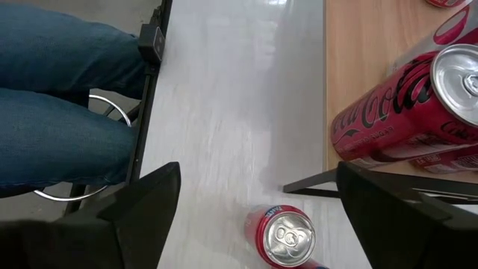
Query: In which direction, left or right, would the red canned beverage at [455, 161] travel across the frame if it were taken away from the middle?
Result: right
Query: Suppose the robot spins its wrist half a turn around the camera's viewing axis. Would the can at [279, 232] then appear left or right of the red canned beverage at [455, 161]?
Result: right
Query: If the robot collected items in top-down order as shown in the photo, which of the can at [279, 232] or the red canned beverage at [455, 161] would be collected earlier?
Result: the red canned beverage
